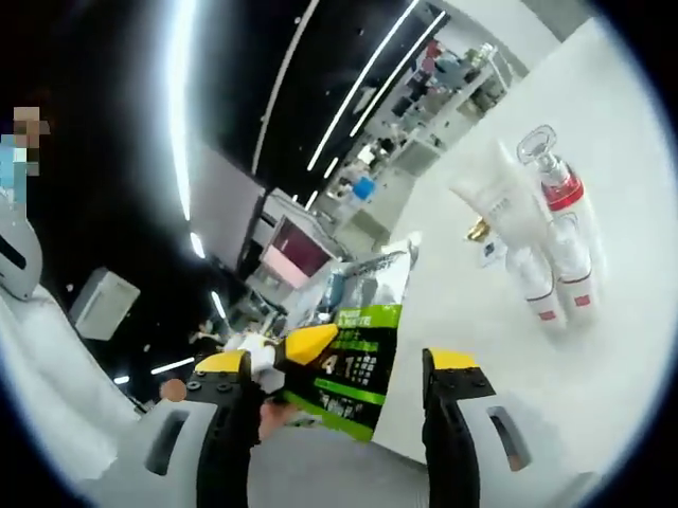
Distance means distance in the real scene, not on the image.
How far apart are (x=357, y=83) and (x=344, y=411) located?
4930mm

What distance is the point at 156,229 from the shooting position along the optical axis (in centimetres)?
223.5

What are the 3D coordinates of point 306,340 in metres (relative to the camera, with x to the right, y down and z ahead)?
(-0.025, 0.073, 0.180)

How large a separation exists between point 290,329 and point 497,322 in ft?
2.084

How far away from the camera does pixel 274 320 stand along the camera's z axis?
58.31 inches

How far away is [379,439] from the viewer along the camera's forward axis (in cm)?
23.8

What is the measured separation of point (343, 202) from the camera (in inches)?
137.07

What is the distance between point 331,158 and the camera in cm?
479.1

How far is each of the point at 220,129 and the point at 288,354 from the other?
119.80 inches

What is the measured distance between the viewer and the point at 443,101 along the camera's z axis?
9.818 feet

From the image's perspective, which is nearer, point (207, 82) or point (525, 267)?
point (525, 267)

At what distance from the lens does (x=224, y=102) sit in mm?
1947

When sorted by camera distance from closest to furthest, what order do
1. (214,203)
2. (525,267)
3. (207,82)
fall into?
1. (525,267)
2. (214,203)
3. (207,82)

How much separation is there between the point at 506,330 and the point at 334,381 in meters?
0.208

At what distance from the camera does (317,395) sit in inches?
5.89

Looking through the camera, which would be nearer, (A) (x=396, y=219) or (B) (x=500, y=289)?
(B) (x=500, y=289)

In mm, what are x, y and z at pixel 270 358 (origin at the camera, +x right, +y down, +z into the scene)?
(-60, 95, 184)
